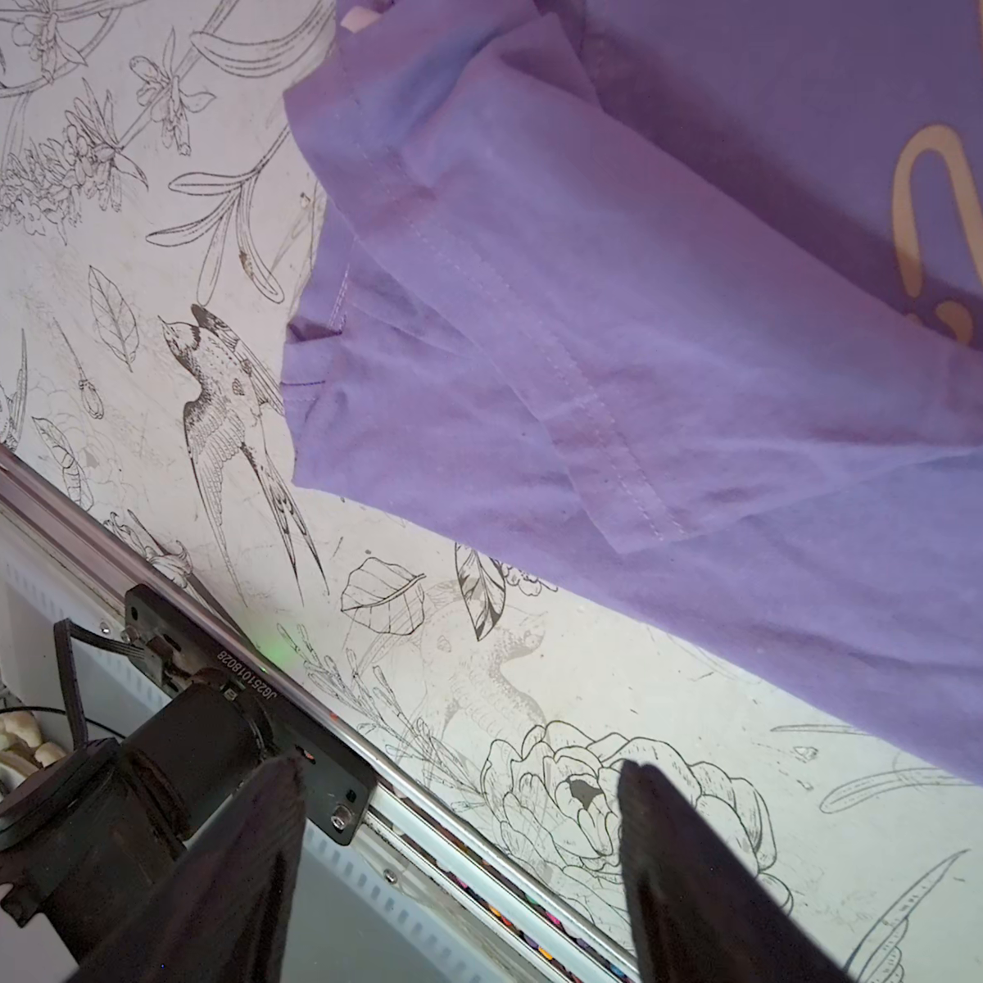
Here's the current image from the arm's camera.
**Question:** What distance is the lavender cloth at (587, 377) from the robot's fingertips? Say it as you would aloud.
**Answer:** Twelve centimetres.

